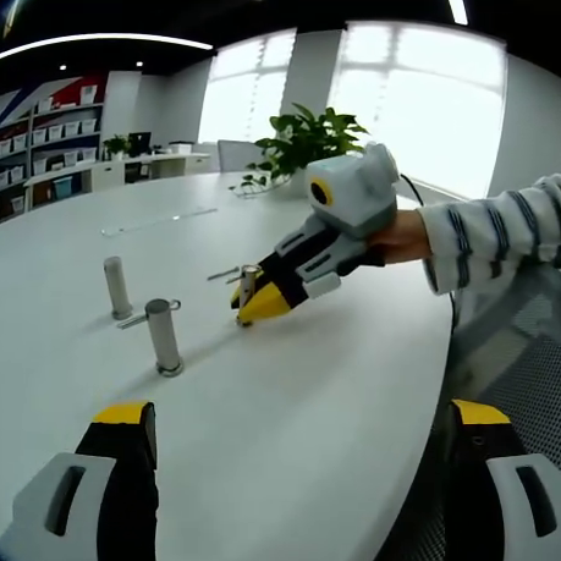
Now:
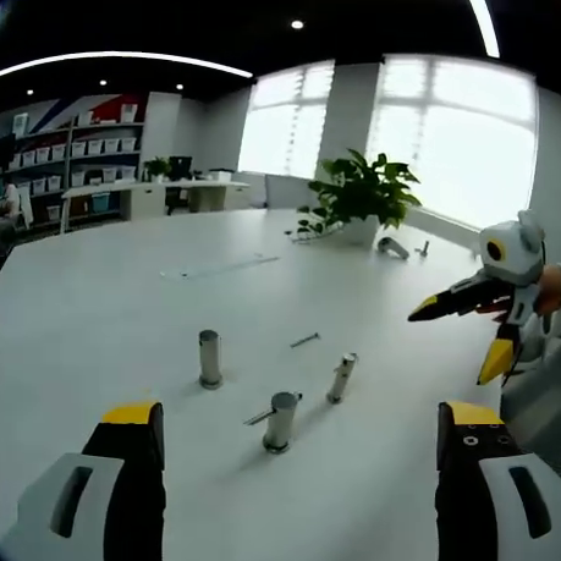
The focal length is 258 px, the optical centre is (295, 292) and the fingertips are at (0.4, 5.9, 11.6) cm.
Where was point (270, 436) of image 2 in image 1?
[158, 356]
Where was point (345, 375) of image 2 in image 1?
[247, 291]
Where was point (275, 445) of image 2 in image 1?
[166, 366]
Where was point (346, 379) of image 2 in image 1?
[250, 295]
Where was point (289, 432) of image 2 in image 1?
[173, 346]
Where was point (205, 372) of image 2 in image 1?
[117, 305]
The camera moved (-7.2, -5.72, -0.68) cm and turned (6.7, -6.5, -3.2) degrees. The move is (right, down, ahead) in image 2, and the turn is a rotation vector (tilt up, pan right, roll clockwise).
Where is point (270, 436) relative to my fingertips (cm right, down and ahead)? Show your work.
Match in image 1: (158, 356)
Lens distortion: too large to triangulate
Estimated depth ≈ 19.6 cm
Right of the camera ≈ -2.1 cm
Down from the camera ≈ 12.4 cm
Offset = (right, down, depth) - fingertips = (-2.1, 12.4, 19.6) - (0.4, 5.9, 11.6) = (-2.5, 6.5, 8.0) cm
Between the fingers? no
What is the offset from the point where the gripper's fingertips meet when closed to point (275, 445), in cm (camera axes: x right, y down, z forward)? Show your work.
Match in image 1: (166, 366)
Lens distortion: too large to triangulate
Estimated depth ≈ 20.1 cm
Right of the camera ≈ -1.8 cm
Down from the camera ≈ 13.7 cm
Offset = (right, down, depth) - fingertips = (-1.8, 13.7, 20.1) - (0.4, 5.9, 11.6) = (-2.2, 7.8, 8.5) cm
Between the fingers? no
